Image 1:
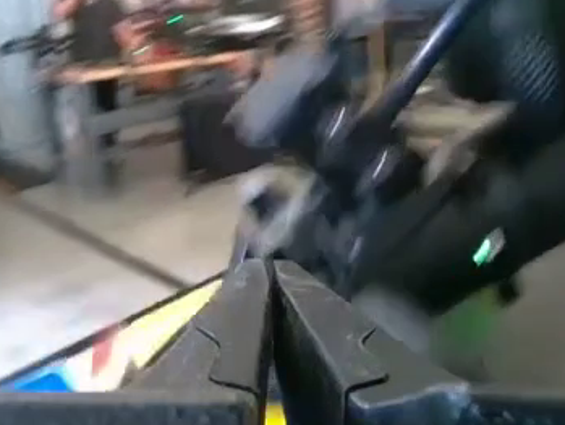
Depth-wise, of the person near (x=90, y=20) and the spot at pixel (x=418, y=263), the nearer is the spot at pixel (x=418, y=263).
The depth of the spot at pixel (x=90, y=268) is 2.46 meters.
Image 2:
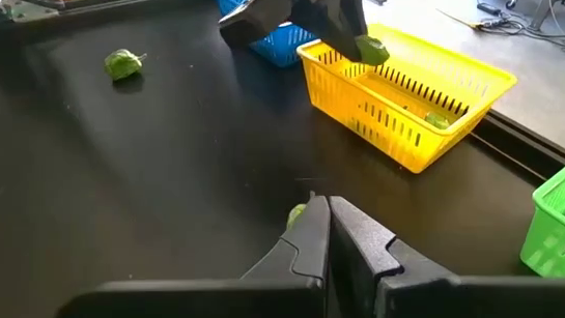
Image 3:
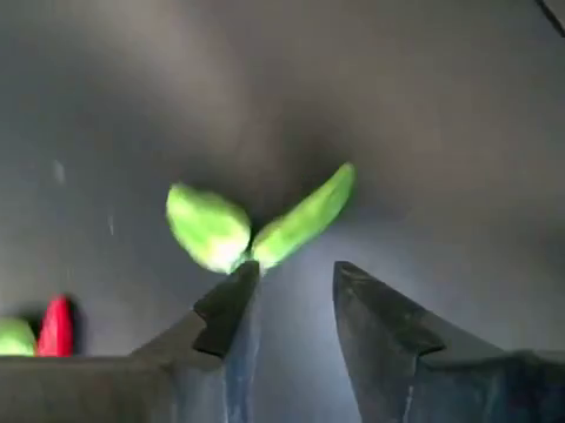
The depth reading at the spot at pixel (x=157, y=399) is 0.03 meters.
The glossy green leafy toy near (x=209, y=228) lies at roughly 0.15 meters from the camera.
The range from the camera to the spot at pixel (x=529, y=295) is 0.17 meters.
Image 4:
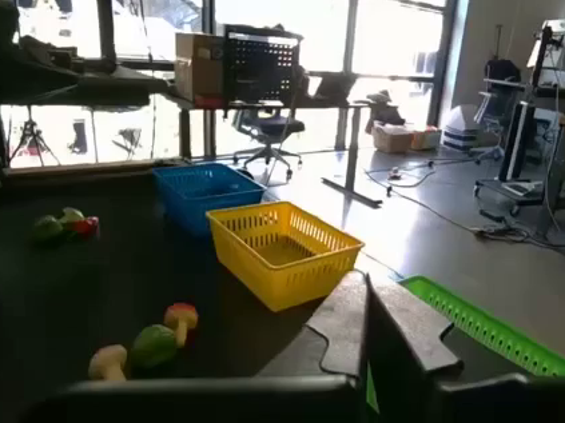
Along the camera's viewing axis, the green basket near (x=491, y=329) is 0.32 meters out.
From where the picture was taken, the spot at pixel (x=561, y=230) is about 2.98 meters away.
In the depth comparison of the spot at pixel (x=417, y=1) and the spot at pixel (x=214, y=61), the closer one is the spot at pixel (x=214, y=61).
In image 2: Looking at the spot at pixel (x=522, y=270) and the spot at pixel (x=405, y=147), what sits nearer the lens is the spot at pixel (x=522, y=270).
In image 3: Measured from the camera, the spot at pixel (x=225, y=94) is 0.16 meters away.
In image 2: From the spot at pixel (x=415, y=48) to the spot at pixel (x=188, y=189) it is 0.25 meters.
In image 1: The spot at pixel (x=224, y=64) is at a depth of 4.18 meters.
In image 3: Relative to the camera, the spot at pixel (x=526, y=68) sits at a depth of 0.16 meters.
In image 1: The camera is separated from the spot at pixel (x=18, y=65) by 3.87 meters.
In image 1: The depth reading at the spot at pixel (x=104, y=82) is 3.58 meters.
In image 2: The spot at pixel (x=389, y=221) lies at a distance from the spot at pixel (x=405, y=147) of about 0.06 meters.
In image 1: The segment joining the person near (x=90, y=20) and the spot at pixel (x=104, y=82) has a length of 0.43 meters.
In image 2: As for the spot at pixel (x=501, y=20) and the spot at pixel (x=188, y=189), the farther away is the spot at pixel (x=501, y=20).
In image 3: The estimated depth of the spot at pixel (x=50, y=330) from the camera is 0.17 meters.
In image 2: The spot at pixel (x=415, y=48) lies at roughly 0.32 meters from the camera.
